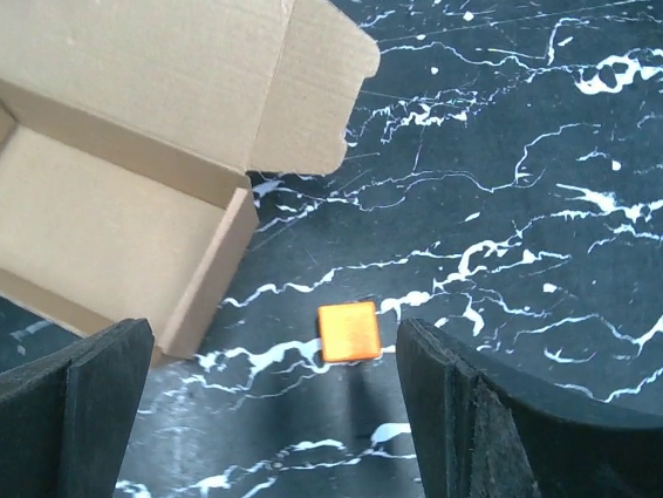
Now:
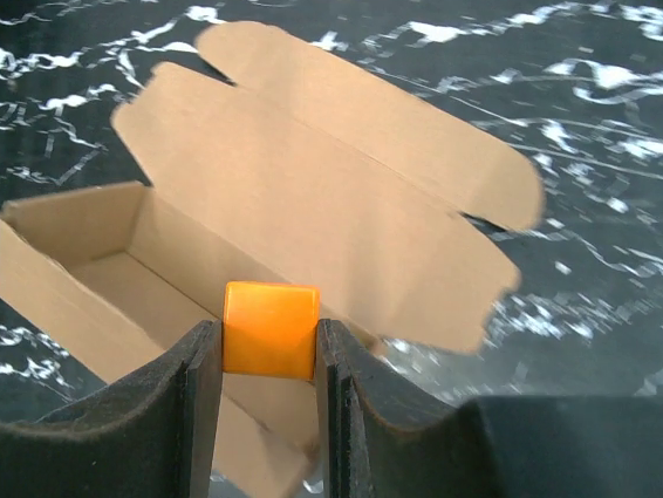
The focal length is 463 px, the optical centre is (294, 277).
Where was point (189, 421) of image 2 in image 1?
on the gripper
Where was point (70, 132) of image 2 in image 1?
out of view
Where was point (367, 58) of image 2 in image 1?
out of view
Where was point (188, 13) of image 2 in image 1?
out of view
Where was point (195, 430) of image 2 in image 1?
on the gripper
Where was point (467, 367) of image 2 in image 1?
[367, 163]
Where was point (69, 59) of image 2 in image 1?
out of view
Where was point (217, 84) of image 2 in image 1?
out of view
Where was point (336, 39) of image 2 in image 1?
out of view
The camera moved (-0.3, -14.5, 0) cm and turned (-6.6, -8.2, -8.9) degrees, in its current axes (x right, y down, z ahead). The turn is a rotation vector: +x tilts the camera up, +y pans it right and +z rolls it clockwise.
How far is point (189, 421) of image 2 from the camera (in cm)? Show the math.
In image 1: it moves with the camera, so can't triangulate
Estimated depth ≈ 10.3 cm
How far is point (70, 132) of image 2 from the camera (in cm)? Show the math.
In image 1: out of view, so can't triangulate
Estimated depth ≈ 33.0 cm
